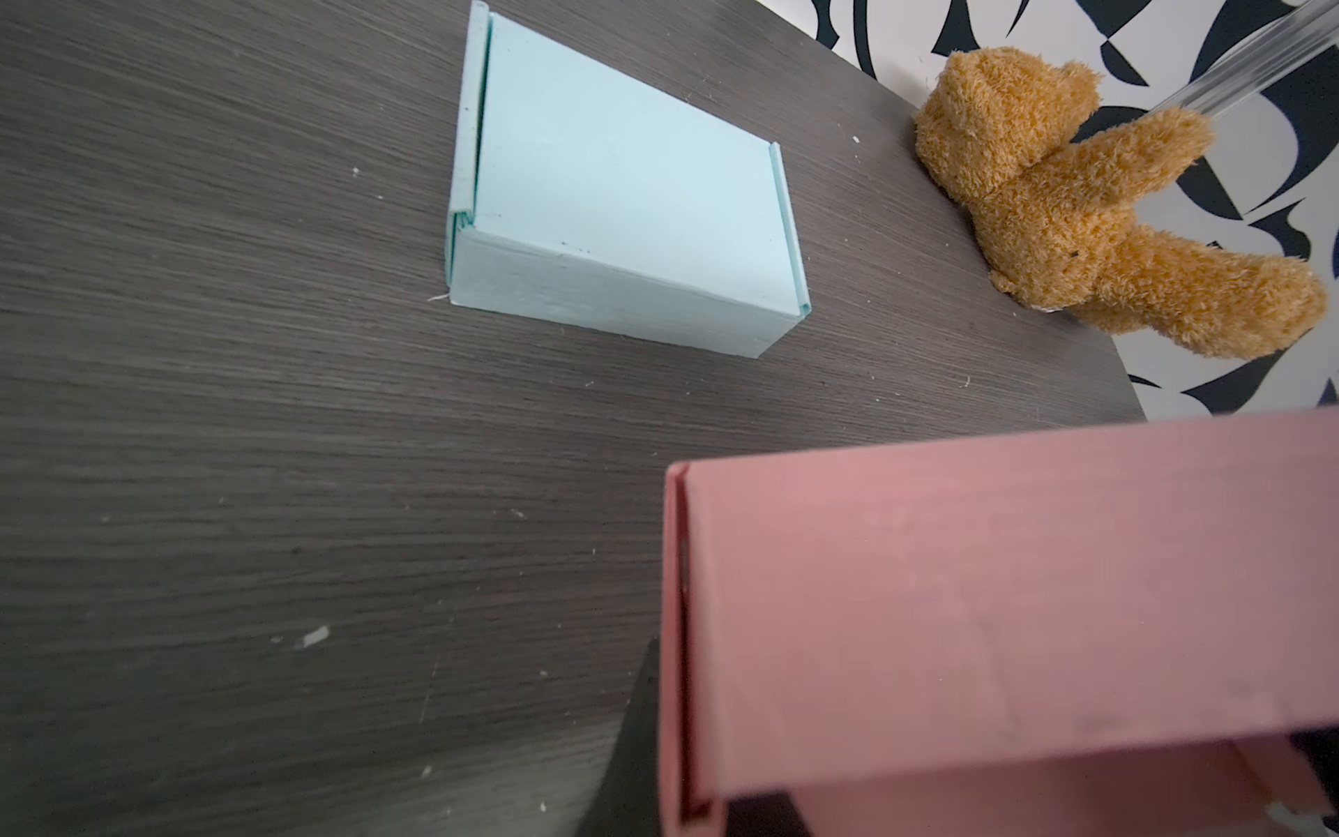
Width of the finished light blue box located at column 621, row 222 please.
1. 110 mm 2. 74 mm
Answer:
1
Could you figure out which of the brown teddy bear located at column 1048, row 193 and the finished light blue box located at column 621, row 222 is farther away?
1. the brown teddy bear 2. the finished light blue box
Answer:
1
